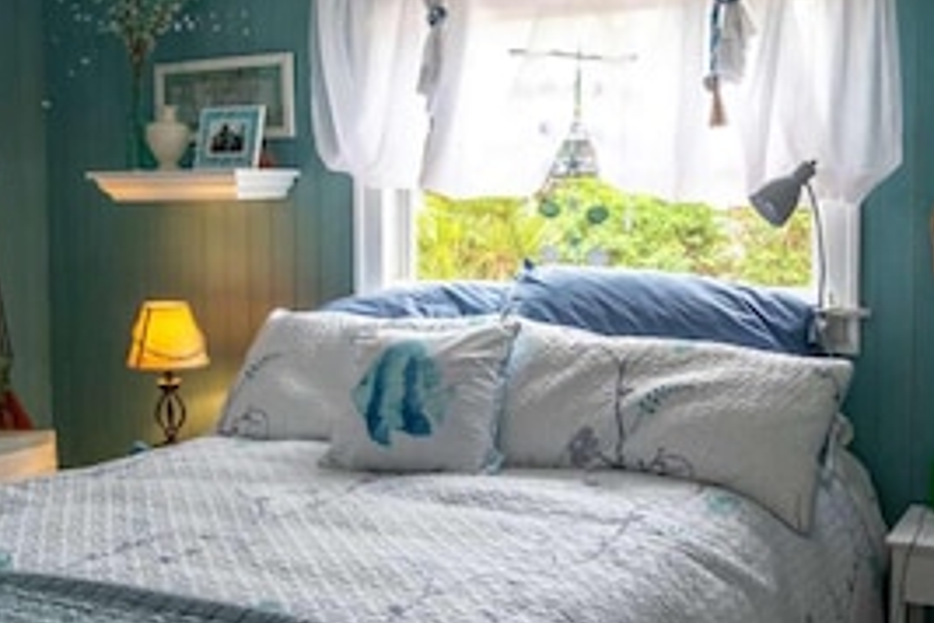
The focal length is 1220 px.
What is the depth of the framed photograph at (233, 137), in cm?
372.7
